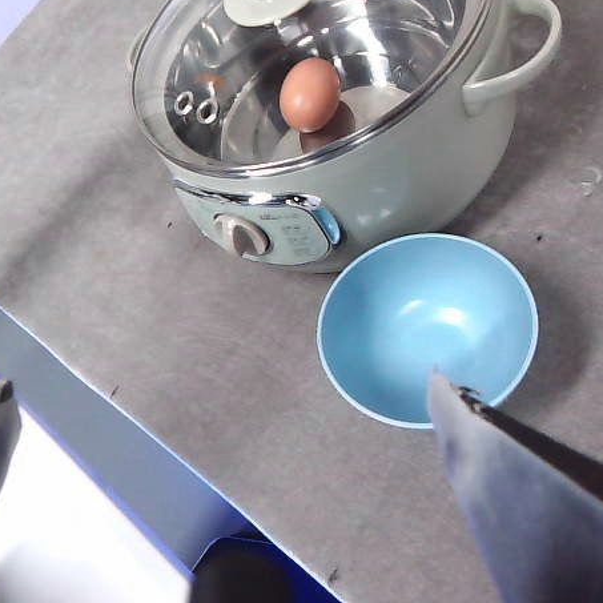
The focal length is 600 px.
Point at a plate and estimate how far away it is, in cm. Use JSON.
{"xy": [429, 328], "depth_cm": 38.9}
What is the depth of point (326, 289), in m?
0.445
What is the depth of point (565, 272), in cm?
37.7
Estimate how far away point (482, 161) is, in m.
0.375
